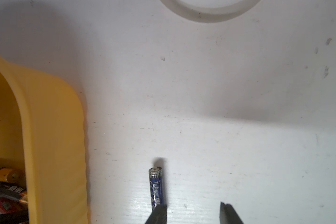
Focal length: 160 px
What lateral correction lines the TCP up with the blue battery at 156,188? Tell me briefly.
Around 3.5 centimetres to the left.
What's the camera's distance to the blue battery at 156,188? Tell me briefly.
Around 15.6 centimetres.
